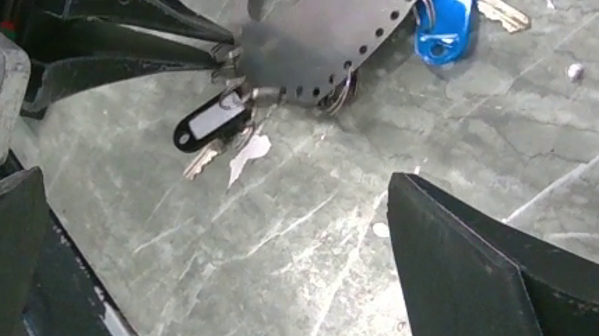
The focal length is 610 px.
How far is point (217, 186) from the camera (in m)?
0.32
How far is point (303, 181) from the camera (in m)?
0.28
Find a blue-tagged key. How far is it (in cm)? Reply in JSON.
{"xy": [446, 3], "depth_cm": 24.4}
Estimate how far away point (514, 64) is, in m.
0.23
